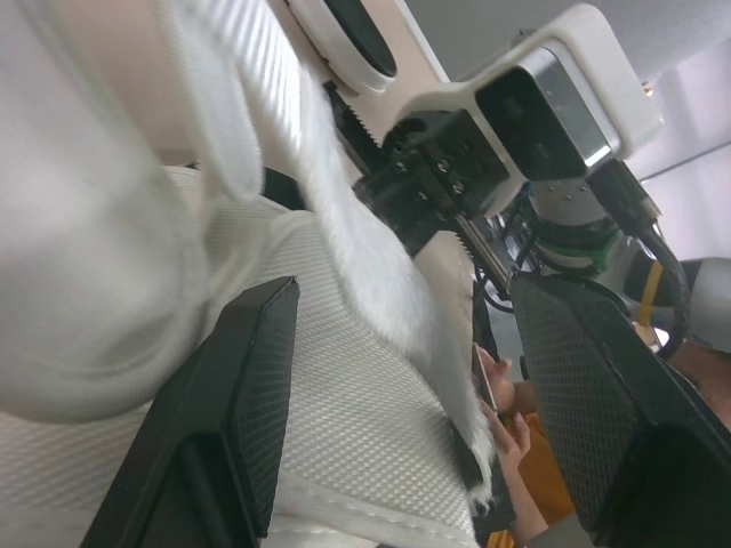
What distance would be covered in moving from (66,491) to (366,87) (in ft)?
1.141

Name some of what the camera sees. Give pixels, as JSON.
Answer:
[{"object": "loose white strap", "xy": [330, 206]}]

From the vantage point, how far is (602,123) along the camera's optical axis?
0.131 metres

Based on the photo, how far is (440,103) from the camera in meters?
0.177

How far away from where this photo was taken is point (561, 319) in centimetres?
7.6

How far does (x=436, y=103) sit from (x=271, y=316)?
0.134m

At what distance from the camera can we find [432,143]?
0.550 ft

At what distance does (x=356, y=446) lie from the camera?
9.3 cm

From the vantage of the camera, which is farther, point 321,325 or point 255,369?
point 321,325

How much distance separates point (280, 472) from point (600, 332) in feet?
0.193

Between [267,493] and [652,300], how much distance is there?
304mm

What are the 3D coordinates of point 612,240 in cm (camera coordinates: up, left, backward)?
(1.9, -15.4, -28.5)

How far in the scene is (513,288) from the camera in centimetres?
10.0

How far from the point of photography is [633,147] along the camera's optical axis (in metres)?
0.133

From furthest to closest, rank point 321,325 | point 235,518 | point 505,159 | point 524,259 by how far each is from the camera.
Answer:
1. point 524,259
2. point 505,159
3. point 321,325
4. point 235,518

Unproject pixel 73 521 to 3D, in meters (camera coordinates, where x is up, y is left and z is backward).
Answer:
(-0.036, 0.043, -0.064)

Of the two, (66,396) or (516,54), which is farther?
(516,54)

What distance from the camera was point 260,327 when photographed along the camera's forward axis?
0.233 ft
